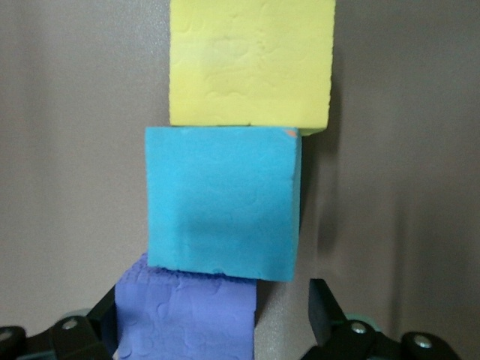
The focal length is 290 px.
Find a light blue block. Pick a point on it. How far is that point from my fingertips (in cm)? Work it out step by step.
Where the fingertips would meet: at (224, 293), depth ≈ 16.4 cm
Light blue block: at (223, 184), depth ≈ 11.2 cm
Ahead = object depth − fingertip depth = 11.2 − 16.4 = -5.2 cm
Right of the fingertips ≈ 0.3 cm
Down from the fingertips ≈ -6.2 cm
Total distance = √(ahead² + right² + down²) = √((-5.2)² + 0.3² + (-6.2)²) = 8.1 cm
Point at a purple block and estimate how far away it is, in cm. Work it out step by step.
Pixel: (177, 315)
Edges: (117, 307), (255, 307)
Size in the image = 255 − 117 = 138 px
Actual size ≈ 5.9 cm
Distance from the camera = focal length × actual size ÷ size in the image = 290 × 5.9 ÷ 138 = 12.4 cm
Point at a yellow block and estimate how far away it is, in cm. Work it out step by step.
Pixel: (250, 60)
Edges: (170, 65), (331, 67)
Size in the image = √((331 − 170)² + (67 − 65)²) = 161 px
Actual size ≈ 6.1 cm
Distance from the camera = focal length × actual size ÷ size in the image = 290 × 6.1 ÷ 161 = 11.0 cm
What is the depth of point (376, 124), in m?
0.165
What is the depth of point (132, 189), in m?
0.178
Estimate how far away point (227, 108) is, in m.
0.113
